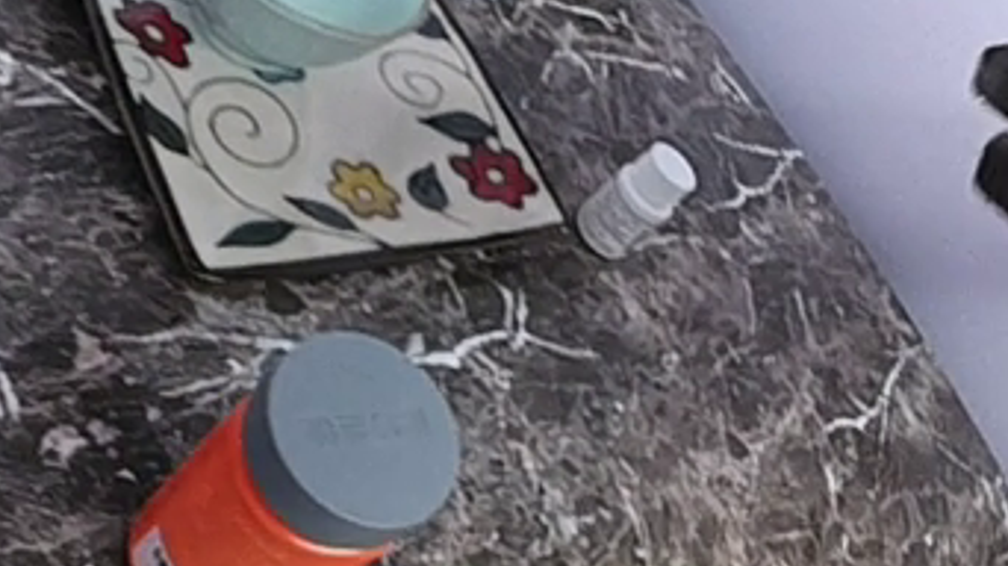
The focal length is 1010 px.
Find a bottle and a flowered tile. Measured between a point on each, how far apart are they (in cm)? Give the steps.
Bottle: at (638, 198), depth: about 48.3 cm
Flowered tile: at (390, 154), depth: about 45.7 cm
Difference across the image: about 12.3 cm
Depth difference = 48.3 - 45.7 = 2.6 cm
Total distance = sqrt(difference across the image^2 + depth difference^2) = sqrt(12.3^2 + 2.6^2) = 12.6 cm
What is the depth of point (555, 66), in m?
0.61
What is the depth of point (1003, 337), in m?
0.68
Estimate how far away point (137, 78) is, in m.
0.39
